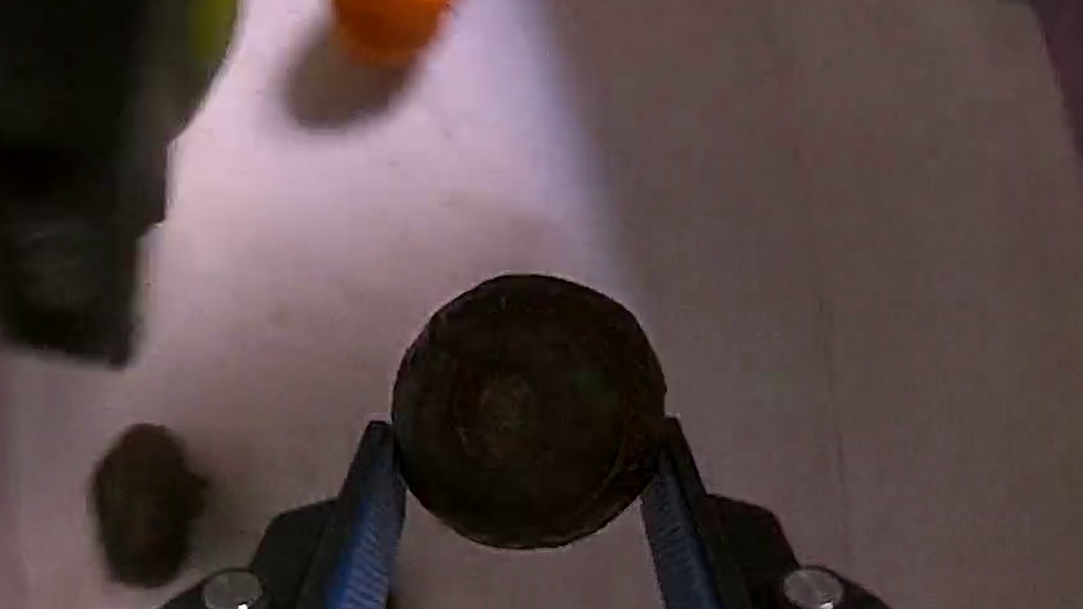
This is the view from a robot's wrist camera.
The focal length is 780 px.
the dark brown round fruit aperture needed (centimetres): 3.9
